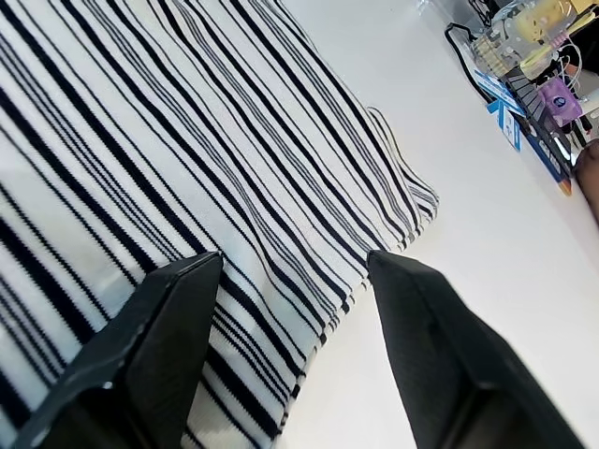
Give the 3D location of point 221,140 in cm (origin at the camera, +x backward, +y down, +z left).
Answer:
(-12.1, -4.3, 3.3)

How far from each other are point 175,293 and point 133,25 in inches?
4.71

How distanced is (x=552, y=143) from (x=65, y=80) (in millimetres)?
782

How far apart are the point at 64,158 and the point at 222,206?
0.160ft

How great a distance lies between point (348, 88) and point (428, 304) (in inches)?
7.02

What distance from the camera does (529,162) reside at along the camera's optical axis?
1.382ft

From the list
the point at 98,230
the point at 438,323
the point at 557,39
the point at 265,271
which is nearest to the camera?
the point at 438,323

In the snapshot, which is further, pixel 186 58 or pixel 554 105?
pixel 554 105

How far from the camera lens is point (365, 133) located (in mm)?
186

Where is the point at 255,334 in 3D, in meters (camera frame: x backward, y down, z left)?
(-0.098, 0.032, 0.015)

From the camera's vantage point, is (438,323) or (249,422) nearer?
(438,323)

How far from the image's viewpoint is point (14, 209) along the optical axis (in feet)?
0.24

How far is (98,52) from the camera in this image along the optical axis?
10.4 cm

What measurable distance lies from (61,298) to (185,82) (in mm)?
97

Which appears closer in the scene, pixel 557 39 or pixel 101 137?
pixel 101 137

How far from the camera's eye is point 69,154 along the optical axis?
0.09m

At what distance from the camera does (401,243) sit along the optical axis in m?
0.16

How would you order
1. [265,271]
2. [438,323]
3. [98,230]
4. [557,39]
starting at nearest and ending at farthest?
[438,323] < [98,230] < [265,271] < [557,39]

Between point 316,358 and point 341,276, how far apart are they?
1.51 inches

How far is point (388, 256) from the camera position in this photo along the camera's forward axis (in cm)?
9.2

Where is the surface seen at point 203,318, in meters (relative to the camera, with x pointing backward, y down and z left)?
(-0.083, 0.023, 0.028)

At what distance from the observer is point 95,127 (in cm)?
9.3

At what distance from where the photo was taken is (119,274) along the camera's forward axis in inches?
3.27
